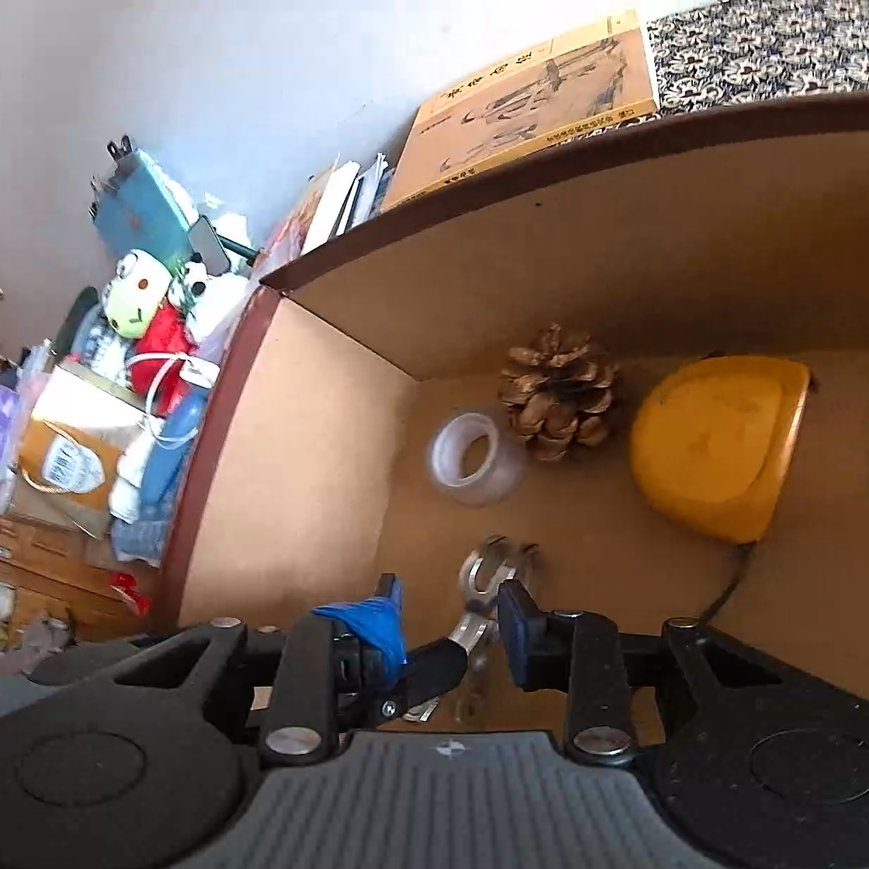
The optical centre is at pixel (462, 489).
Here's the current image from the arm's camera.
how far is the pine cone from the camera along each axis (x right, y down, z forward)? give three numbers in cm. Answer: (3.7, -2.5, 18.4)
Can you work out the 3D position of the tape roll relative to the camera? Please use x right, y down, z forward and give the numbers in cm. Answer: (2.0, 0.4, 21.5)
